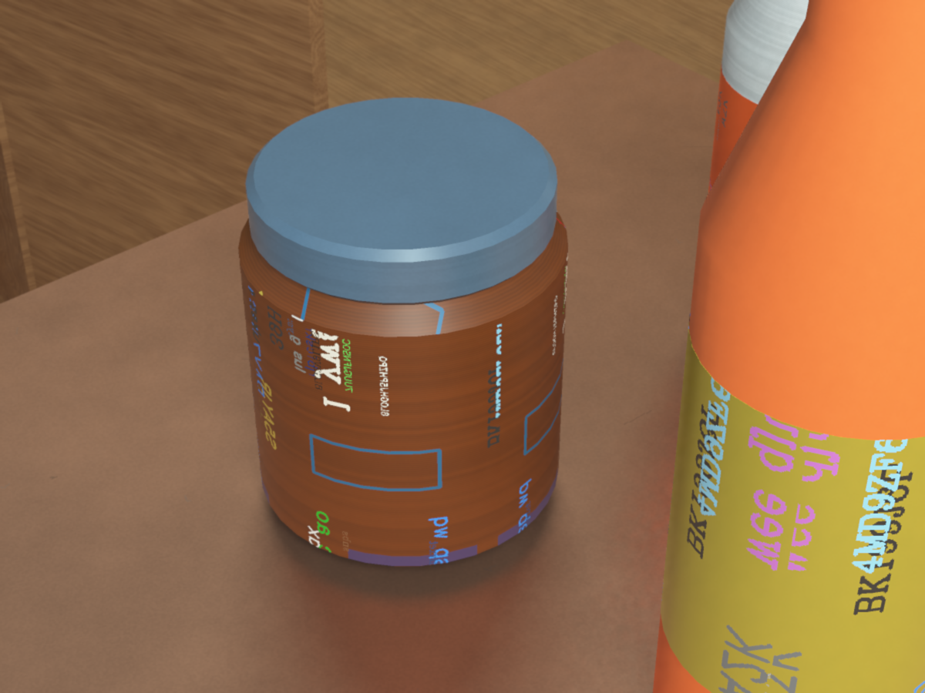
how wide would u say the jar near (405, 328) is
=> 0.077 meters
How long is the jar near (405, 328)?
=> 0.117 meters
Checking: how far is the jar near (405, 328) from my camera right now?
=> 0.372 meters
